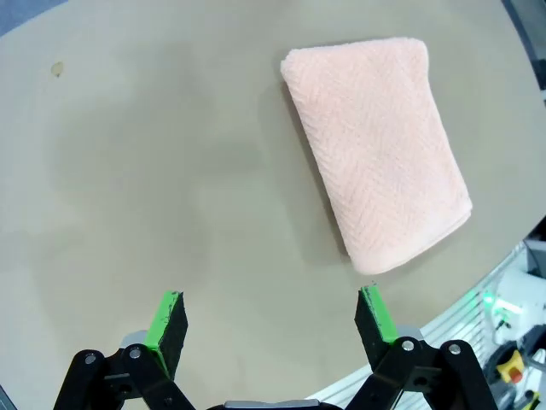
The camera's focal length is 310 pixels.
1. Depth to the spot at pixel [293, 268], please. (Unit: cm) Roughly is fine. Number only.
35
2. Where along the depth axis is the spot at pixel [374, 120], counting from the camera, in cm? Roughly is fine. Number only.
31
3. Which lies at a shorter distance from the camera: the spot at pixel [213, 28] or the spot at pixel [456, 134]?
spot at pixel [213, 28]
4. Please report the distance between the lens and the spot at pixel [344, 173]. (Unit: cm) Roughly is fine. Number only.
30
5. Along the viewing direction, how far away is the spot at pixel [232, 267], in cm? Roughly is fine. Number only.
33
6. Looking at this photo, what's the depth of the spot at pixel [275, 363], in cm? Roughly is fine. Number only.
35
